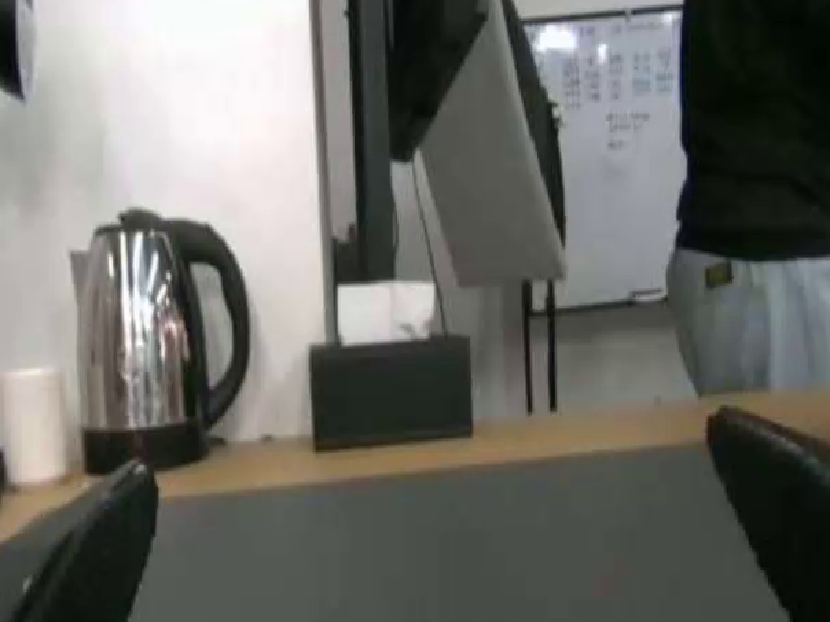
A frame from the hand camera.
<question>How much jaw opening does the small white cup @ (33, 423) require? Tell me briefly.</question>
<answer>To grasp the small white cup @ (33, 423), the gripper must open about 6.3 centimetres.</answer>
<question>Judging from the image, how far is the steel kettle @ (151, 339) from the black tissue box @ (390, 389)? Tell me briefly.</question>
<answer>distance from the steel kettle @ (151, 339) to the black tissue box @ (390, 389) is roughly 27.9 centimetres</answer>
